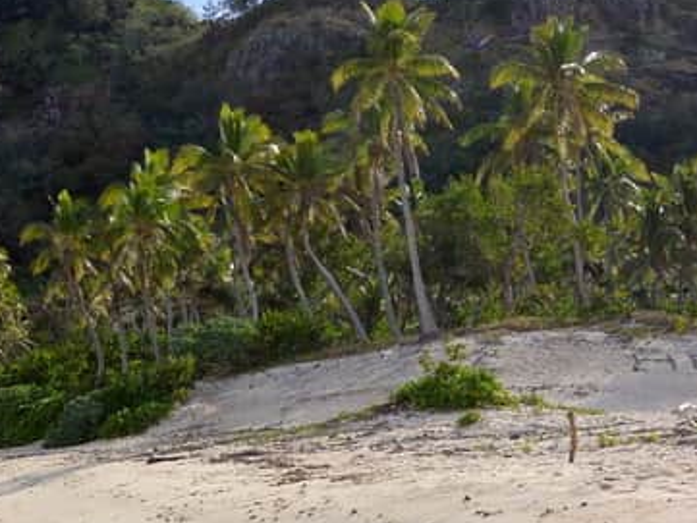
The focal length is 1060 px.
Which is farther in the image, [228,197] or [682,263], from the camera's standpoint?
[682,263]

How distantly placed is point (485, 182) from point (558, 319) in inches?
800

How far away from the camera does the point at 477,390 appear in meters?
23.3

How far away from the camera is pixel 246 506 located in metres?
13.8

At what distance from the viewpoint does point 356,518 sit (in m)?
11.1

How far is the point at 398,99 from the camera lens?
3507cm

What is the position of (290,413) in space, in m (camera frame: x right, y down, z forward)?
(-1.58, 3.96, 27.57)

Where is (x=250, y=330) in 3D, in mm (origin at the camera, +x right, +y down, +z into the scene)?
(-3637, 2518, 38130)

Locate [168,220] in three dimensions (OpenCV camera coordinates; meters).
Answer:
(-6.59, -1.47, 38.00)

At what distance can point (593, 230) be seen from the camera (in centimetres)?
4423

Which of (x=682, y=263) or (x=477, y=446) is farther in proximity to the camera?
(x=682, y=263)

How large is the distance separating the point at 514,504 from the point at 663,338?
2089 centimetres

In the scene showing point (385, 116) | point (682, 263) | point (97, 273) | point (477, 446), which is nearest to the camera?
point (477, 446)

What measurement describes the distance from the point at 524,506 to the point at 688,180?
4903cm

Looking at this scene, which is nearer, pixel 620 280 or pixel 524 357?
pixel 524 357

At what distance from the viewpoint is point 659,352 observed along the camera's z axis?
94.0ft

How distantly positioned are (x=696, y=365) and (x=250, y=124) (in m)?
18.6

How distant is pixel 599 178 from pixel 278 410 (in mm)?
34476

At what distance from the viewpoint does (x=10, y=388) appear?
42296mm

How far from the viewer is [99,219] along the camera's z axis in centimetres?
4012

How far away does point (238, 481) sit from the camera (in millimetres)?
16743

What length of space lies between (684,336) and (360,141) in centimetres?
1312

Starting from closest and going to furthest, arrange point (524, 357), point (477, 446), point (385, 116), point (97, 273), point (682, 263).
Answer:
point (477, 446)
point (524, 357)
point (385, 116)
point (97, 273)
point (682, 263)
